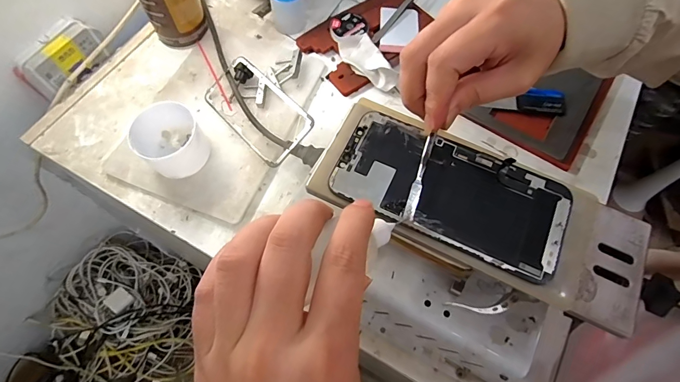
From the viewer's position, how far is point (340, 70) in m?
0.466

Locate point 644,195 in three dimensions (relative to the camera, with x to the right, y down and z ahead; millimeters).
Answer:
(843, 14, 1046)

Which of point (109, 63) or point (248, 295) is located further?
point (109, 63)

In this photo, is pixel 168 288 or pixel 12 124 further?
pixel 168 288

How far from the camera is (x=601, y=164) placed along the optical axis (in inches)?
16.72

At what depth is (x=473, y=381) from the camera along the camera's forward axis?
0.327 metres

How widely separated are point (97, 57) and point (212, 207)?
0.854 feet

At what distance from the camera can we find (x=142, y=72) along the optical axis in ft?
1.531

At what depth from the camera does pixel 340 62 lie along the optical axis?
0.468 meters

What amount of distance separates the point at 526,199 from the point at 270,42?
1.245 ft

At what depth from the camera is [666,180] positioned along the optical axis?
3.288 ft

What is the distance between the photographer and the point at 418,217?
0.231 metres

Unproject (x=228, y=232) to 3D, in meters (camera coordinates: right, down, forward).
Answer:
(-0.113, 0.043, 0.385)

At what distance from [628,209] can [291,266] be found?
1.259 m

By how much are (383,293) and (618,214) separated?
0.161m

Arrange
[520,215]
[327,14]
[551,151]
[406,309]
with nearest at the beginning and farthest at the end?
[520,215] < [406,309] < [551,151] < [327,14]

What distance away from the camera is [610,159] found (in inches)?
16.78

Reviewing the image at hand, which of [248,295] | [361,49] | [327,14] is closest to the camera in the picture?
[248,295]

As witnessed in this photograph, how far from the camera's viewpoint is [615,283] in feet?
0.724

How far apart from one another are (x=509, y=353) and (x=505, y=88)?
0.596ft

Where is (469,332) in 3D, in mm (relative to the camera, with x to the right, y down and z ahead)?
(93, 102, 272)

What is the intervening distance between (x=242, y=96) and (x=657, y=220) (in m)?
1.263

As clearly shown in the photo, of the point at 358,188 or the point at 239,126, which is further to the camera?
the point at 239,126
